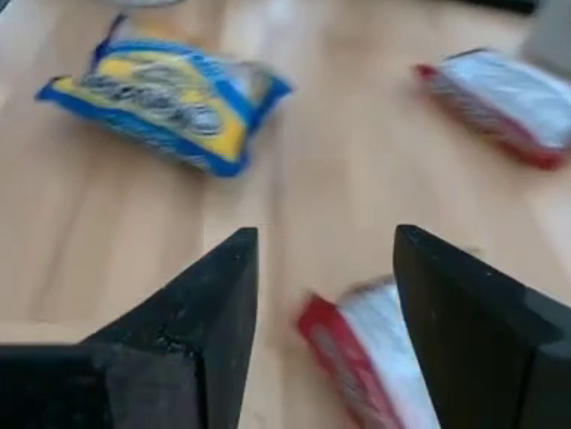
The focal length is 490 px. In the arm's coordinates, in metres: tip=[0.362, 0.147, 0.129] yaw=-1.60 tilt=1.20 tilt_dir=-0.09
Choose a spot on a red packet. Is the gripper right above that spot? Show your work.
Red packet: pixel (373, 354)
Spot straight below the gripper: below the picture
Gap right in the picture ≈ 0.046 m
Gap up in the picture ≈ 0.028 m
Picture right, in the arm's axes = (cos(yaw), sin(yaw)) = (cos(-1.60), sin(-1.60)) = (-0.029, -1.000)
Picture up, in the arm's axes = (-sin(yaw), cos(yaw)) = (1.000, -0.029)
Move = gap right · picture right + gap up · picture up = 0.046 · (-0.029, -1.000) + 0.028 · (1.000, -0.029) = (0.027, -0.047) m
Target = tip + move = (0.362, 0.147) + (0.027, -0.047) = (0.389, 0.100) m
Distance to move = √(0.027² + (-0.047)²) = 0.054 m
Lined up (within 0.02 m)? 0.054 ≥ 0.02, so no
